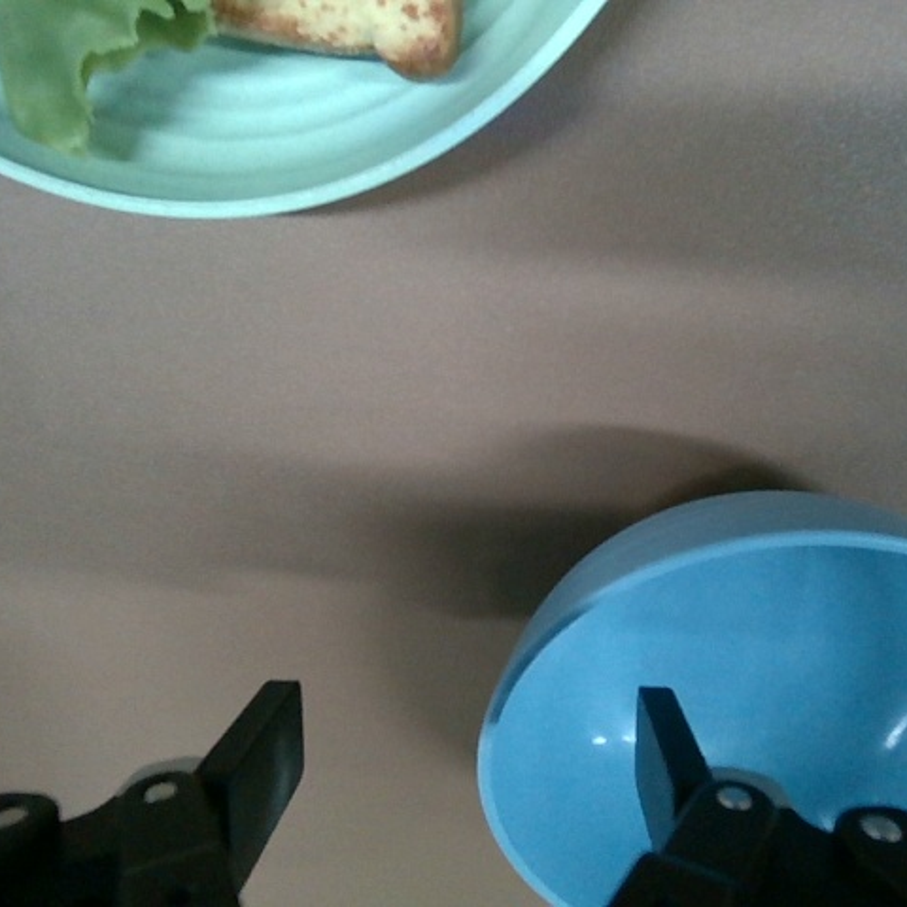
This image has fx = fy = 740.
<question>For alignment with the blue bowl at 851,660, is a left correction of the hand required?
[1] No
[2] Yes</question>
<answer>[1] No</answer>
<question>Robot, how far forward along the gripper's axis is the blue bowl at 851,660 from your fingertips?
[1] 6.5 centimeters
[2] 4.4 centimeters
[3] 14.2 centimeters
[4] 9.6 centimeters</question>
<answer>[2] 4.4 centimeters</answer>
